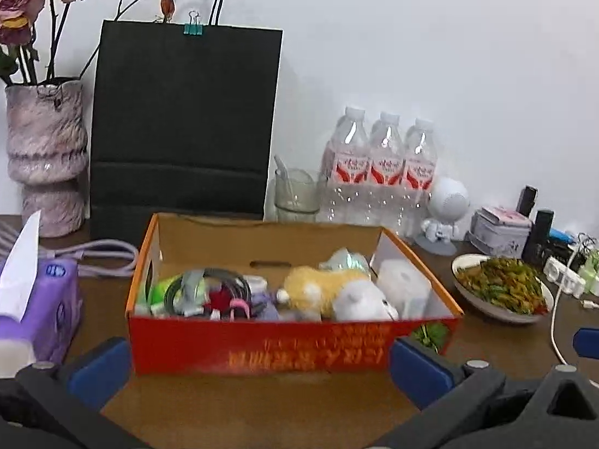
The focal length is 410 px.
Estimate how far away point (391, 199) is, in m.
0.674
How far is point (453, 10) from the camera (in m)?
0.582
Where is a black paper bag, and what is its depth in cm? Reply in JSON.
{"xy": [182, 107], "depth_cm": 52.6}
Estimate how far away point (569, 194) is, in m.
0.757
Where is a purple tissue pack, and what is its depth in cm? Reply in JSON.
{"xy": [4, 348], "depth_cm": 28.3}
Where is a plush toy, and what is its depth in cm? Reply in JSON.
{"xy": [361, 299], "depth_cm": 39.3}
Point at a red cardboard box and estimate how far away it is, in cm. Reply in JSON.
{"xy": [176, 245], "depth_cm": 55.1}
